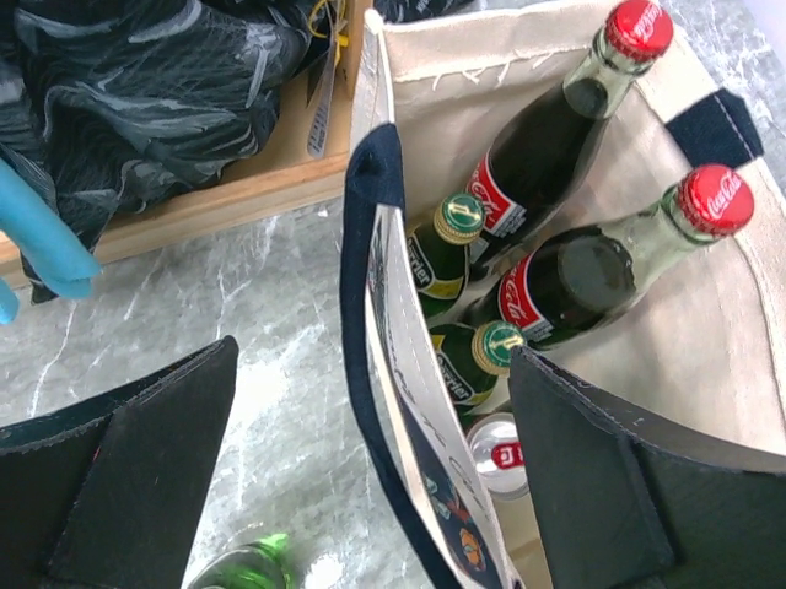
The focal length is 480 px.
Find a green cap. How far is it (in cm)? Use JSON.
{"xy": [459, 217], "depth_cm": 26.7}
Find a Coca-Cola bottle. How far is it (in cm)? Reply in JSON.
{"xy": [538, 158], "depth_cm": 26.6}
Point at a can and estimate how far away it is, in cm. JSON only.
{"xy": [493, 438], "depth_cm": 29.2}
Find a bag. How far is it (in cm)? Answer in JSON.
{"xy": [435, 95], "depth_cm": 25.1}
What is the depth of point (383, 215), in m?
0.196
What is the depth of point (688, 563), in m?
0.063
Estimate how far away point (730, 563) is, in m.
0.056
